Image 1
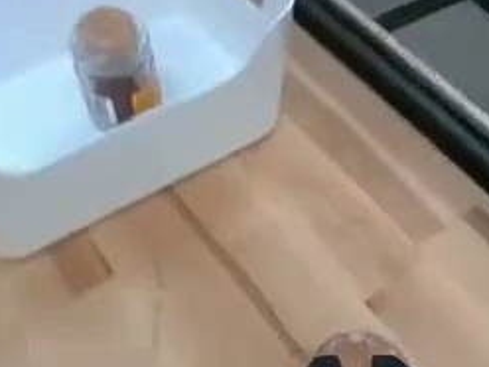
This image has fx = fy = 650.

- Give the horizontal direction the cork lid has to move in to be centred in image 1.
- right
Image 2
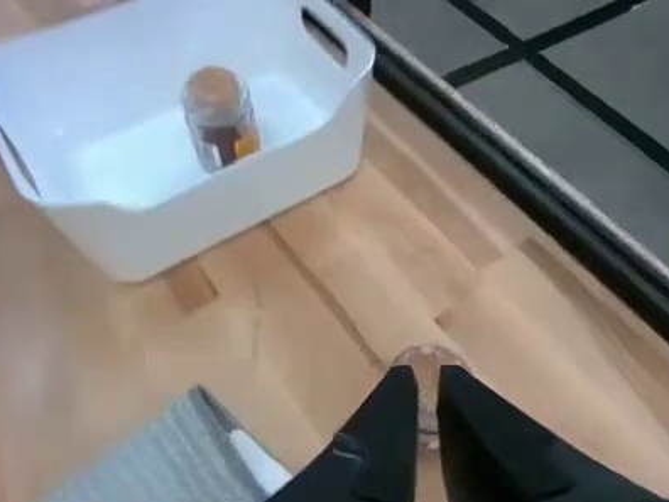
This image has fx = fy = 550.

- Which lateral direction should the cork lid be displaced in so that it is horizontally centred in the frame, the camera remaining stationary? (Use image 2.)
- right
